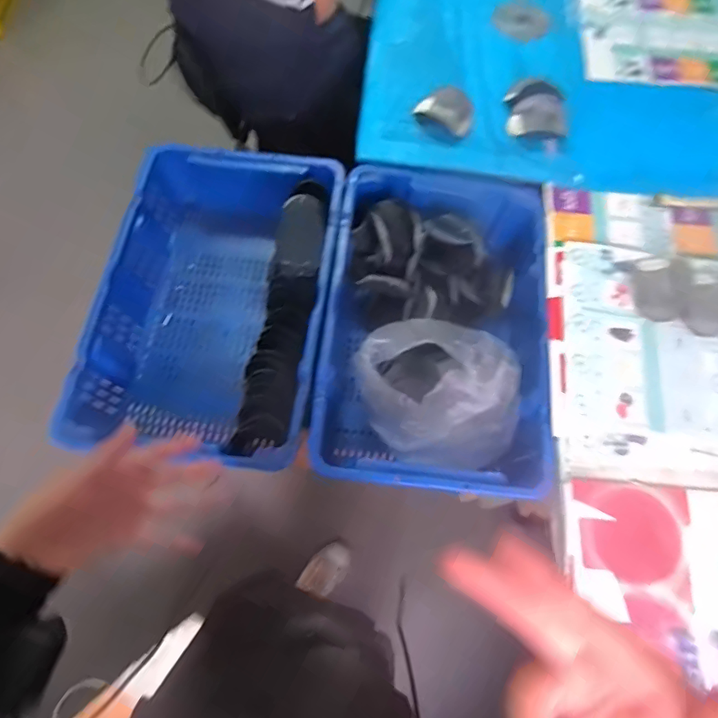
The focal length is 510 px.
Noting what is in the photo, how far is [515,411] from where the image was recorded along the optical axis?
99.9 centimetres

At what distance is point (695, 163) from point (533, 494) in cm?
95.2

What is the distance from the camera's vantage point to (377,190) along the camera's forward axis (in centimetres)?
109.4

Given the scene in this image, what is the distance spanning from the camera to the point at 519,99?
1.19m

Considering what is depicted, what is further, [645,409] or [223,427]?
[223,427]

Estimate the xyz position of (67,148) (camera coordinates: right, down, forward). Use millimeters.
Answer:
(-693, -502, 1217)

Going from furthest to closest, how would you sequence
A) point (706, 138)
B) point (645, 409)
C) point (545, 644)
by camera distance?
point (706, 138) → point (645, 409) → point (545, 644)

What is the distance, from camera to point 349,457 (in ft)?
3.46

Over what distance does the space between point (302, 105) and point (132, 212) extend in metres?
0.56

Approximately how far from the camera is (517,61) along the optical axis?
48.61 inches

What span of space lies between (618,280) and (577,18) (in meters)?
0.82

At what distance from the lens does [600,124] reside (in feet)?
4.00

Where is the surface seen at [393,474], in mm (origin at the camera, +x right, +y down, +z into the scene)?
(65, 213, 944)

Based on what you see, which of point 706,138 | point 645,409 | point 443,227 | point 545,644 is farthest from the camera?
point 706,138

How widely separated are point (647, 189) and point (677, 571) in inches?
33.15

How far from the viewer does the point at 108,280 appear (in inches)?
39.88

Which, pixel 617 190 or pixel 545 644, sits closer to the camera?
pixel 545 644

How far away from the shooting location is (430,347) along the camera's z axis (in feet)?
3.48

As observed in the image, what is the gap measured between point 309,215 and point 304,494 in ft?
4.39

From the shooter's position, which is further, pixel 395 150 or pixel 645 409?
pixel 395 150

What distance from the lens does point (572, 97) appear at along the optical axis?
121.2 cm

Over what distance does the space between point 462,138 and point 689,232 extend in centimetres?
54.4

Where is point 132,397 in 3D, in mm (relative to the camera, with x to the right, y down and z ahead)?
(-484, 81, 1104)
